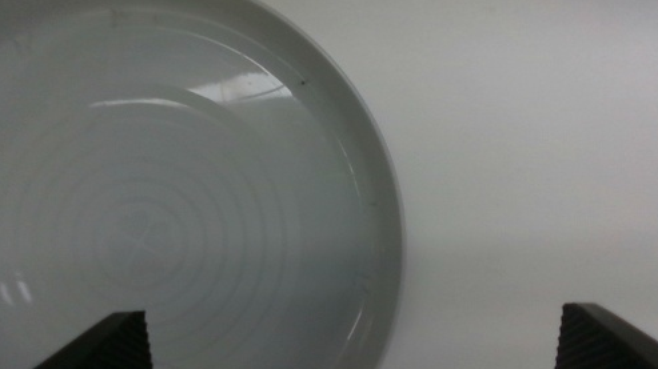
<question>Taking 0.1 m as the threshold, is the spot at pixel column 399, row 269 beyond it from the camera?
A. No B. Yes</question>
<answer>B</answer>
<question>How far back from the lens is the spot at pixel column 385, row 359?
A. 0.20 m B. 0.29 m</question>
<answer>A</answer>
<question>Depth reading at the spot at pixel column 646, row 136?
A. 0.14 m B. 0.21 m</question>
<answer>B</answer>
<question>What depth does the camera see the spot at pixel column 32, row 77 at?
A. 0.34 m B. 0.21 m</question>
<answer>B</answer>
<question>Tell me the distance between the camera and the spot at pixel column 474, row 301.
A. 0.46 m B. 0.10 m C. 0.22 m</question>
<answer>C</answer>
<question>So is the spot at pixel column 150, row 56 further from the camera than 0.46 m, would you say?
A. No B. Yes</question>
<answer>A</answer>
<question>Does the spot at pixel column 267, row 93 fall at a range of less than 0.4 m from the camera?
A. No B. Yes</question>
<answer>B</answer>
